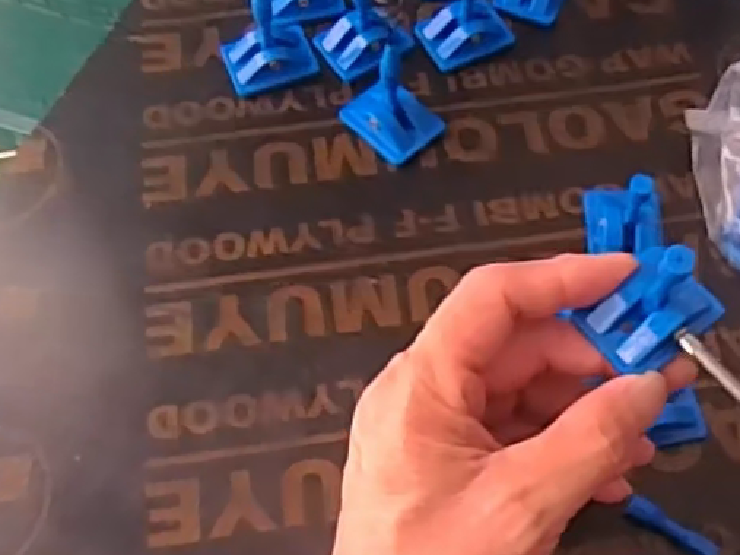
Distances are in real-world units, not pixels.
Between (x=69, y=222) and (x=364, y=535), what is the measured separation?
240 millimetres

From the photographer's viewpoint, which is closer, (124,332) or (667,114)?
(124,332)

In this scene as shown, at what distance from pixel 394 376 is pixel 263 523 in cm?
11.8

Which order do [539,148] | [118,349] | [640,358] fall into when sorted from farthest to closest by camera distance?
[539,148], [118,349], [640,358]

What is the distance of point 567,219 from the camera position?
44.8 cm

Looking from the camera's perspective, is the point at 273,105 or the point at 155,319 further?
the point at 273,105

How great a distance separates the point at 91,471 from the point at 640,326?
0.233 metres

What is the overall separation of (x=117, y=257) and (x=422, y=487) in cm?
21.9

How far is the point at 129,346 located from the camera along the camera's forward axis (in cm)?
42.6

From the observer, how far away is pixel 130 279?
0.439 meters

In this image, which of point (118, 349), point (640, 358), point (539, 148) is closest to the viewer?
point (640, 358)

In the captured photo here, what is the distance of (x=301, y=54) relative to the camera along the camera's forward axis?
19.41 inches

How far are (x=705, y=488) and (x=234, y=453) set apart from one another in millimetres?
195

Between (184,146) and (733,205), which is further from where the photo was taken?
(184,146)

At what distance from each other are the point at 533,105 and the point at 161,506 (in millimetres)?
264

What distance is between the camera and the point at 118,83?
1.619 ft

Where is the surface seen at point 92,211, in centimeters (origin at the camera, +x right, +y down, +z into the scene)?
(-13.4, -3.2, 45.7)

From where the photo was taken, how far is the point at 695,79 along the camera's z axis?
0.484 metres

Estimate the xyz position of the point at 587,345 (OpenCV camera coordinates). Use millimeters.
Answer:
(75, 23, 325)

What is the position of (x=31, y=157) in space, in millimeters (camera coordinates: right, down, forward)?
(-170, -60, 475)

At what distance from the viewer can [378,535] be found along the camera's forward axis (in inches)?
11.28

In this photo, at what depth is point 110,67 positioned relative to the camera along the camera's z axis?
1.640 feet

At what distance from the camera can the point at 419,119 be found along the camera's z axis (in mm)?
466
